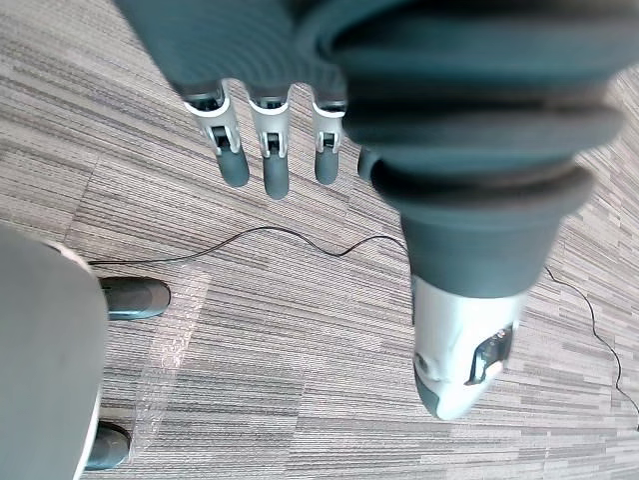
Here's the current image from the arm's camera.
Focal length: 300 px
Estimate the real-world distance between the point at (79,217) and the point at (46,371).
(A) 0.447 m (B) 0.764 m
A
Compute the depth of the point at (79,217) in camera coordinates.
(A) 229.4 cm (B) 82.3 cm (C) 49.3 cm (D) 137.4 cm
C
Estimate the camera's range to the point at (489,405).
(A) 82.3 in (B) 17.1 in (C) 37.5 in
C
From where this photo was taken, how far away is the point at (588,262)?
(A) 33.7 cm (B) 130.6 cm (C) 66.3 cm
B
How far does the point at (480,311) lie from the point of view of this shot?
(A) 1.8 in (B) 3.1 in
B
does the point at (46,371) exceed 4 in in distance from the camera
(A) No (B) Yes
B
